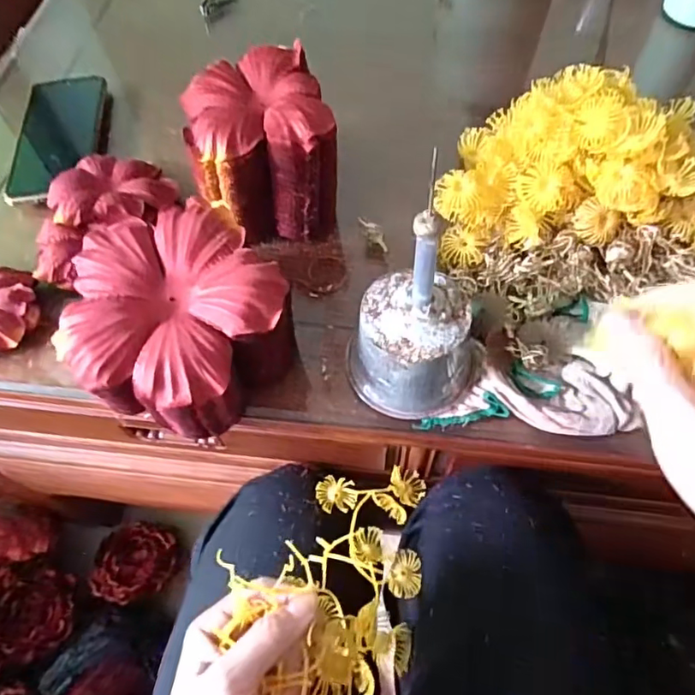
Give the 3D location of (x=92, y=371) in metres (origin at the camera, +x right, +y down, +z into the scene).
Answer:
(-0.147, 0.014, 0.313)

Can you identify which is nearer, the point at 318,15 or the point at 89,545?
the point at 318,15

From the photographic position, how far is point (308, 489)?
0.470 meters

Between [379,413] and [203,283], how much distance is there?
14.5 centimetres

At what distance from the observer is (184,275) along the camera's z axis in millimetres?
341

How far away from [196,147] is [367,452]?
0.299m

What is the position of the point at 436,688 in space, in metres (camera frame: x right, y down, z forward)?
(0.062, 0.239, 0.380)

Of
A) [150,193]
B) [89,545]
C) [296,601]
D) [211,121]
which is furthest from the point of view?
[89,545]

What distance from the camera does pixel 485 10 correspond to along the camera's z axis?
29.38 inches

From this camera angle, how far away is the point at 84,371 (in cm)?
31.2

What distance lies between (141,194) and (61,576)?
0.549 meters

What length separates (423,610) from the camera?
40.6 cm

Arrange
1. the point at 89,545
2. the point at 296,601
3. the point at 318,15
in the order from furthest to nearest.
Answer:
the point at 89,545 > the point at 318,15 > the point at 296,601

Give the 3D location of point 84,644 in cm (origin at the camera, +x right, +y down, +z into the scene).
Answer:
(-33.3, 37.5, 68.5)

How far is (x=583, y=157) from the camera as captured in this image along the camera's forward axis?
374 mm

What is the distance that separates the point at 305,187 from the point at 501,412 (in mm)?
215

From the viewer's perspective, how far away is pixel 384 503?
458 millimetres

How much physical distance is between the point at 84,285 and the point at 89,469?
1.103 ft

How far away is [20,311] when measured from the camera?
404mm

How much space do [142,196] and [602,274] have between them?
36.1cm

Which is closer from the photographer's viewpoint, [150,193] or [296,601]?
[296,601]

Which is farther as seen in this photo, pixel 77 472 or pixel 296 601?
pixel 77 472

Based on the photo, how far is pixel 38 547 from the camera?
27.97 inches
